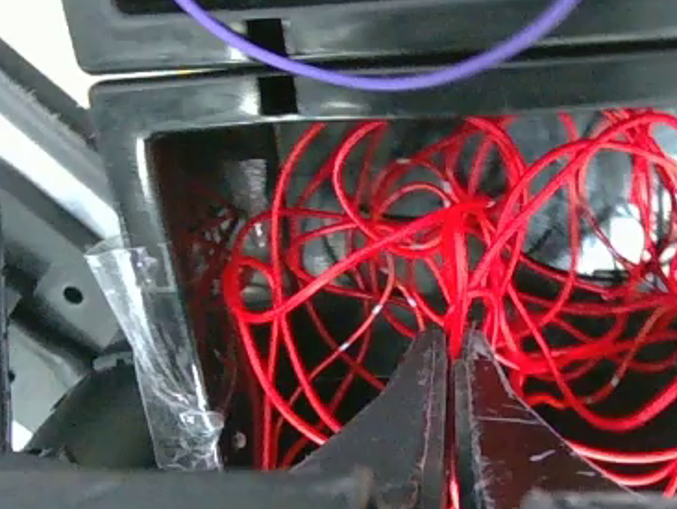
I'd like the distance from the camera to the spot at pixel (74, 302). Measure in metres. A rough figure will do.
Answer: 0.24 m
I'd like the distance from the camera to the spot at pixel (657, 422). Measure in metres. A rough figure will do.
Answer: 0.19 m
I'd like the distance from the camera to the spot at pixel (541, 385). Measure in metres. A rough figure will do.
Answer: 0.20 m
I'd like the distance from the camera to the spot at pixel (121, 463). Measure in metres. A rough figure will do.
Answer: 0.19 m
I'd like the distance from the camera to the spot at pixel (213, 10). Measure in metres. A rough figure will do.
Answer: 0.12 m
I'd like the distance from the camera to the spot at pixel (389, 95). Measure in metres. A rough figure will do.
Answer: 0.12 m
